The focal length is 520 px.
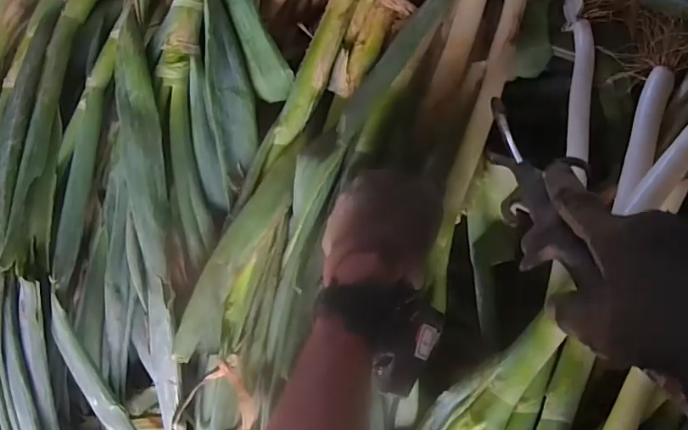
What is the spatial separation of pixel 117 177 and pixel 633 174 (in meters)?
0.42

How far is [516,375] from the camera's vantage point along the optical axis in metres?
0.34

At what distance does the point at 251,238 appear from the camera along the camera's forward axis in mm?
444

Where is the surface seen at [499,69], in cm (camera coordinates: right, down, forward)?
(13.4, -13.8, 44.7)

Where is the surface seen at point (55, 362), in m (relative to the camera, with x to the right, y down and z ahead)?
(-0.277, 0.119, 0.422)

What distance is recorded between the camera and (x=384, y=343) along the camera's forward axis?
33.2 cm

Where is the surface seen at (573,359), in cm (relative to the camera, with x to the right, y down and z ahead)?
(16.5, 10.1, 33.8)

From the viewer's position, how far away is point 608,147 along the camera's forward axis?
0.44 m

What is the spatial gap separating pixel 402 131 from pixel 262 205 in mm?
141

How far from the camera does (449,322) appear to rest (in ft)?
1.46

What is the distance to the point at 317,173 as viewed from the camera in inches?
16.72

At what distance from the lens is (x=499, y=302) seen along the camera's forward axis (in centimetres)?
42.6

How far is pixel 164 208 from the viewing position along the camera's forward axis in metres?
0.43

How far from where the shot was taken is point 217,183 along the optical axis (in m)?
0.47
